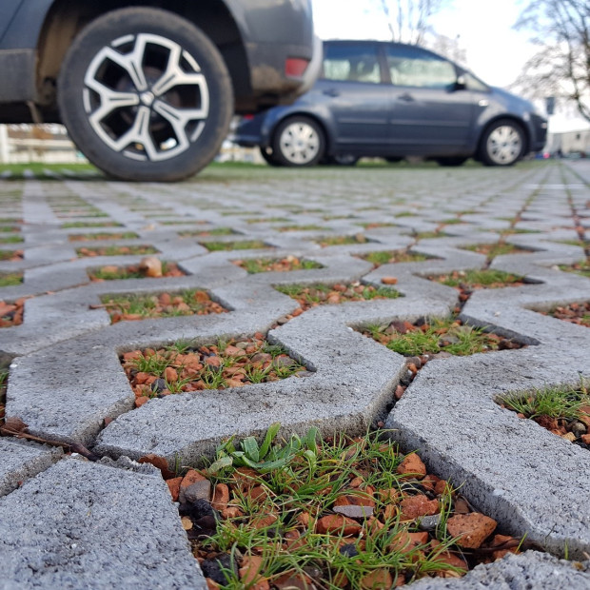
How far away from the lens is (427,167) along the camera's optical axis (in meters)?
10.9

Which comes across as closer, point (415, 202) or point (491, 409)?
point (491, 409)

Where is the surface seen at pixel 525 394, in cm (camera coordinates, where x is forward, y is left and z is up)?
(108, -42, -18)

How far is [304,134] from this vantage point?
862cm

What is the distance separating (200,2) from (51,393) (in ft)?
14.7

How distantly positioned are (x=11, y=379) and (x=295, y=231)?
1.94 m

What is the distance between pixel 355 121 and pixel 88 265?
7.05 meters

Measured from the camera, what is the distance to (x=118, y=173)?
5051mm

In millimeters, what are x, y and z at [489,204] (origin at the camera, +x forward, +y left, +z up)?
(4340, -1422, 664)

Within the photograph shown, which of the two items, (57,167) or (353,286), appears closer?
(353,286)

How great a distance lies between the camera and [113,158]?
491 centimetres

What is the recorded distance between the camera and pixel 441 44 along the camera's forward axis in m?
26.7

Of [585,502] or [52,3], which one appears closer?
[585,502]

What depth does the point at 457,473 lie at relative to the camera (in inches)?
33.3

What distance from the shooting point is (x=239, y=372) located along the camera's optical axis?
1.20 metres

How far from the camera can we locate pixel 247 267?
2125 mm

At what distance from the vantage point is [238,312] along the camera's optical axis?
1560mm

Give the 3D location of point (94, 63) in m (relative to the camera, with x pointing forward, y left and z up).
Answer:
(4.56, 1.54, 1.78)

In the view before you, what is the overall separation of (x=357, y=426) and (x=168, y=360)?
18.5 inches

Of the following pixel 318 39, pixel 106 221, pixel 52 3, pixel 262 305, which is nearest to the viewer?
pixel 262 305

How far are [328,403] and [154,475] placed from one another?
32 cm

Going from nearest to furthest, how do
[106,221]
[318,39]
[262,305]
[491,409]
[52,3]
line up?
[491,409] → [262,305] → [106,221] → [52,3] → [318,39]

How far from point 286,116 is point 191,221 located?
220 inches
